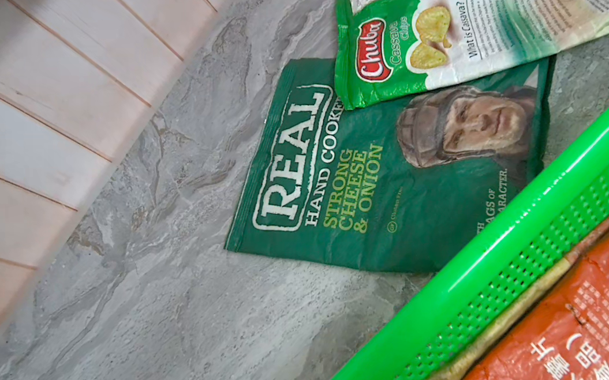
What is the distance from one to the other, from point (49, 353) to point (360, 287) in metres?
0.301

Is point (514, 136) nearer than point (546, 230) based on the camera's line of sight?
No

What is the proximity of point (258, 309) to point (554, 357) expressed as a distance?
0.219m

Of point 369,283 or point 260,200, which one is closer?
point 369,283

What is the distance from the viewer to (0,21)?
40.3 centimetres

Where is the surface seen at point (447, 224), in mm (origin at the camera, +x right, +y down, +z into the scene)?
(101, 23, 259)

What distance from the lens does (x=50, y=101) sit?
1.464 ft

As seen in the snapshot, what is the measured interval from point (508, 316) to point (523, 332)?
1.1cm

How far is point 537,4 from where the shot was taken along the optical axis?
1.022 feet

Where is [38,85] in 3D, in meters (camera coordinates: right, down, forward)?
(-0.248, -0.095, 0.436)

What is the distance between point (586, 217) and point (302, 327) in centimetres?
21.1

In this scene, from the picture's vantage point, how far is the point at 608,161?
166 mm

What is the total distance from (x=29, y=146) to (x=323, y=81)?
0.977ft

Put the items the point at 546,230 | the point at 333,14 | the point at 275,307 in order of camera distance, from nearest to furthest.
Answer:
1. the point at 546,230
2. the point at 275,307
3. the point at 333,14

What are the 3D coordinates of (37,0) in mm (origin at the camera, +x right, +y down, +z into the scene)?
(-237, -163, 414)

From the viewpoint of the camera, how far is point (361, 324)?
0.284 meters

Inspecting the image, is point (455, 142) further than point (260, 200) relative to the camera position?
No

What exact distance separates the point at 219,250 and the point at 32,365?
8.01 inches

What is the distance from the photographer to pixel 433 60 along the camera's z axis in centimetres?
31.4

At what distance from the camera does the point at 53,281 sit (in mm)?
446

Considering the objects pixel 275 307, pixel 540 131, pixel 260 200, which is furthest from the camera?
pixel 260 200

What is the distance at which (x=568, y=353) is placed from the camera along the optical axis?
18.4 cm

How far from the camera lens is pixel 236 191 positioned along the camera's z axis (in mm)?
385
